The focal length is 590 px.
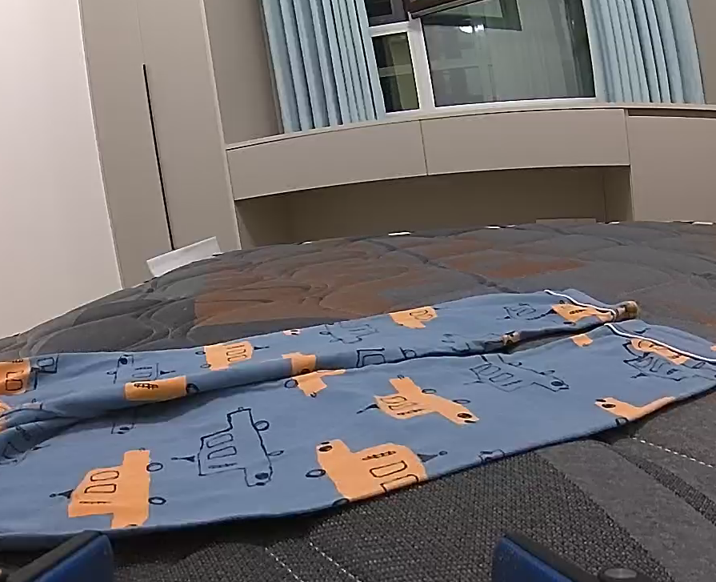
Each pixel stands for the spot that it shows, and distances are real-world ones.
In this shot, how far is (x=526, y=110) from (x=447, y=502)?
1.778 meters

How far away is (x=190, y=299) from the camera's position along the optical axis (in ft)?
2.905

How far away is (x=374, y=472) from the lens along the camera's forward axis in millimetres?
263

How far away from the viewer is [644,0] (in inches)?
78.04

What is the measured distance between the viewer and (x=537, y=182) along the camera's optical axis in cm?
220.2

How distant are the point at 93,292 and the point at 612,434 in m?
2.146

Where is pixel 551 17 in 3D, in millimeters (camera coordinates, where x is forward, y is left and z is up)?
(2530, -931, 1337)

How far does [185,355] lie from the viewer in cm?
53.0

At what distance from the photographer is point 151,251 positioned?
2221mm

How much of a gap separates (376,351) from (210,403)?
12.7 centimetres

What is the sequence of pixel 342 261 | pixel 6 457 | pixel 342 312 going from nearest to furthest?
pixel 6 457 < pixel 342 312 < pixel 342 261

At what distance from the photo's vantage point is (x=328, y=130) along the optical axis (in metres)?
1.975

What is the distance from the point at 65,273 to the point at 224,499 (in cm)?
198.2

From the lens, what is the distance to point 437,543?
20.6cm

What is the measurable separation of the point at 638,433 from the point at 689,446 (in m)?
0.030

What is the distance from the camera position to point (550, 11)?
2527 mm

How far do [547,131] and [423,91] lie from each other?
874mm

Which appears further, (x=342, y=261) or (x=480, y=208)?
(x=480, y=208)

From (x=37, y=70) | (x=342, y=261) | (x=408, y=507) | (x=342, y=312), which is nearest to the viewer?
(x=408, y=507)

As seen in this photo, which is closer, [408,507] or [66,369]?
[408,507]

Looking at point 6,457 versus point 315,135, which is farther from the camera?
point 315,135

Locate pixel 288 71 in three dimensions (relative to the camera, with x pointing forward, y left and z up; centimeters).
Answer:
(240.6, 27.7, 94.5)

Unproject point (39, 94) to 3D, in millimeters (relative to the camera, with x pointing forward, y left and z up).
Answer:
(1884, 1138, 777)
